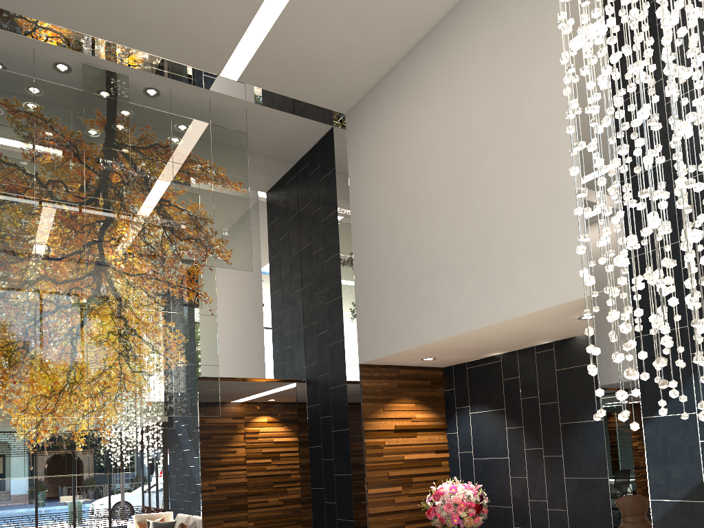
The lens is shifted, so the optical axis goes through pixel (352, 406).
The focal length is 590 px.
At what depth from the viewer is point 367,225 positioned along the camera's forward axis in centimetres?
694

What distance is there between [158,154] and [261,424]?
215 inches

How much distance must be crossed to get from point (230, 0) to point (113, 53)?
4.81ft

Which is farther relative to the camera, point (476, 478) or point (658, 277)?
point (476, 478)

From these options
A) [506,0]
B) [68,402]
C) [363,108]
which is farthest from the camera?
[363,108]

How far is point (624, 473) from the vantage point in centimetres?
417

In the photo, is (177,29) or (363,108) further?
(363,108)

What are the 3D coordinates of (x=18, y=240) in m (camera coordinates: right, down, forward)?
(-3.20, -1.59, 5.68)

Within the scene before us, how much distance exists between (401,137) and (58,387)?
4.38 m

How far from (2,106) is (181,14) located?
194 cm

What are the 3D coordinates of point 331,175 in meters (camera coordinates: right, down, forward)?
(-0.27, -2.98, 7.66)

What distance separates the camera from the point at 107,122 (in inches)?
246

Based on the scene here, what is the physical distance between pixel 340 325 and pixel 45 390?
3.42m

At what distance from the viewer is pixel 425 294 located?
6039 millimetres

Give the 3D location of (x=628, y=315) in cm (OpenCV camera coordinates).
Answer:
(135, -44, 291)

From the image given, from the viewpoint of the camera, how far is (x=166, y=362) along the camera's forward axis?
6.32 meters

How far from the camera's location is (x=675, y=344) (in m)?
3.87

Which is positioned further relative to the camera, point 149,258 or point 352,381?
point 352,381

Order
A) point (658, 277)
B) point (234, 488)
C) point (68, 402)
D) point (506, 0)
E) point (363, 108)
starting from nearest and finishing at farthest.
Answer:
point (658, 277) < point (506, 0) < point (68, 402) < point (363, 108) < point (234, 488)

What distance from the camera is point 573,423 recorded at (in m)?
6.05

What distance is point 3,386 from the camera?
550cm

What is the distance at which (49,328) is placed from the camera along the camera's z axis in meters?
5.75

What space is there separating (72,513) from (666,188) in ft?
20.8
